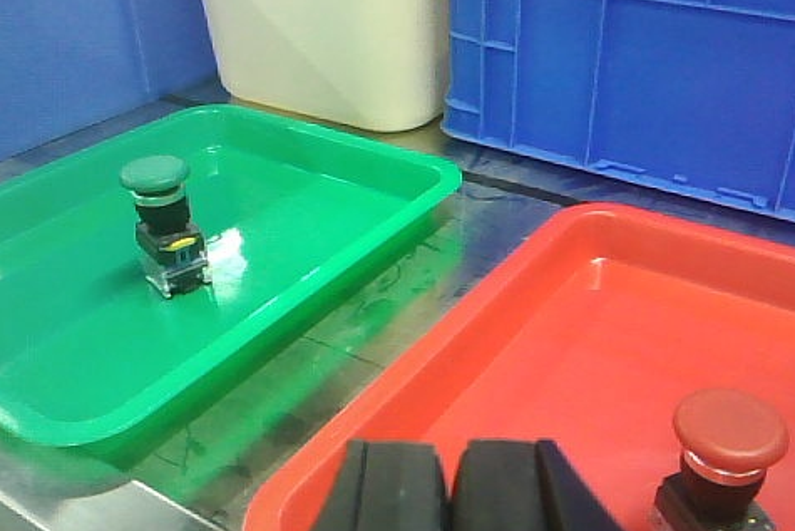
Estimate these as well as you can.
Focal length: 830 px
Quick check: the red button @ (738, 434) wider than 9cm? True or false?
false
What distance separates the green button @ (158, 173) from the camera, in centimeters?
45.9cm
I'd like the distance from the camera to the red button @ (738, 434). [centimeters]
28.6cm
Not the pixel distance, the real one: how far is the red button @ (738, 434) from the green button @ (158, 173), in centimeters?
33.3cm
